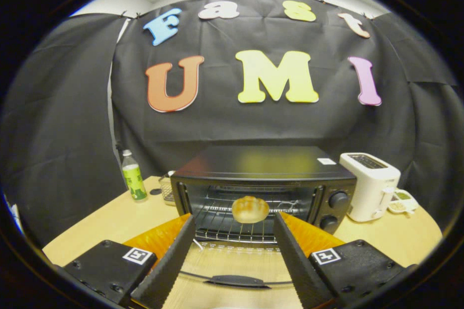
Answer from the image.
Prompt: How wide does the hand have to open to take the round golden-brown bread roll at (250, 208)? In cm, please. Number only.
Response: 7.4

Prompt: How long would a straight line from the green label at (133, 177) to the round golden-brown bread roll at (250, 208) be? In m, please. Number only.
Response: 0.380

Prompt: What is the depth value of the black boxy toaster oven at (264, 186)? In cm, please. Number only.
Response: 23.8

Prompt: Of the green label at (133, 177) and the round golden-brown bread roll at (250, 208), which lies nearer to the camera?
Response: round golden-brown bread roll

